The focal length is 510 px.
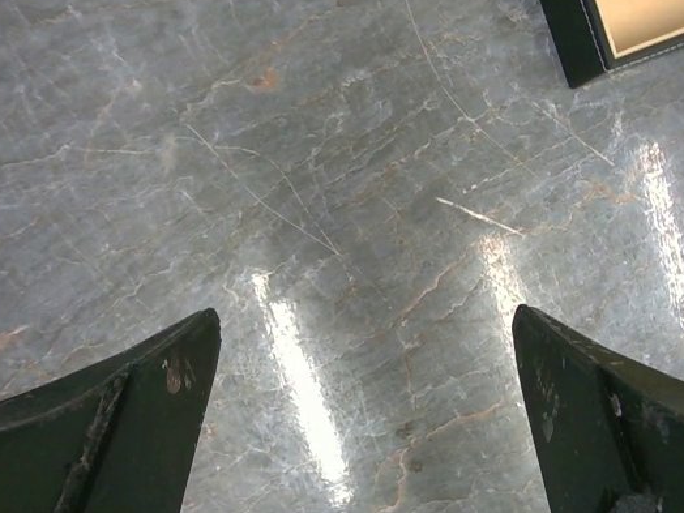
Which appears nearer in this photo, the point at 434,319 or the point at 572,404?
the point at 572,404

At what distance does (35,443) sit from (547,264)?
1.095ft

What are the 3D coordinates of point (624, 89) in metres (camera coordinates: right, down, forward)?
(0.197, -0.116, 0.343)

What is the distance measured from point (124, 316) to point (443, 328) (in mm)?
211

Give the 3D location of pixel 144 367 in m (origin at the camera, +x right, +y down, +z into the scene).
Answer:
(-0.039, 0.022, 0.104)

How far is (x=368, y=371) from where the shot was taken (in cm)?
34.8

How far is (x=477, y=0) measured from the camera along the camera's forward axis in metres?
0.336

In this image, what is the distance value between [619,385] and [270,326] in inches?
10.88

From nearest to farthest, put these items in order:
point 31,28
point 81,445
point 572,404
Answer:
point 81,445, point 572,404, point 31,28

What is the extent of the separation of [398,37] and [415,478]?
30.1cm

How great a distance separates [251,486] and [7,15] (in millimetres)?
339

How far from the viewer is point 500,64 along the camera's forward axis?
1.111 feet

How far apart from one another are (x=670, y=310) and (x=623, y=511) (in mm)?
331

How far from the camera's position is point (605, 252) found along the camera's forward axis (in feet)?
1.147

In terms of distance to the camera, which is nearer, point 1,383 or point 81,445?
point 81,445

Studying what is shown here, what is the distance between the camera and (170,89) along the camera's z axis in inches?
13.08

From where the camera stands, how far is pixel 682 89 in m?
0.344

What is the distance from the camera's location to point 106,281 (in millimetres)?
338

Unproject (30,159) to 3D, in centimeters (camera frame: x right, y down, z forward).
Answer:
(-19.6, -6.1, 33.2)

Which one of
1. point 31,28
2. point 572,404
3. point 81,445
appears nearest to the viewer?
point 81,445

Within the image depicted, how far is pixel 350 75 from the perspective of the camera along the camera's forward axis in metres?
0.336

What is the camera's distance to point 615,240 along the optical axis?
34.9 cm

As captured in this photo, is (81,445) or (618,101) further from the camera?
(618,101)
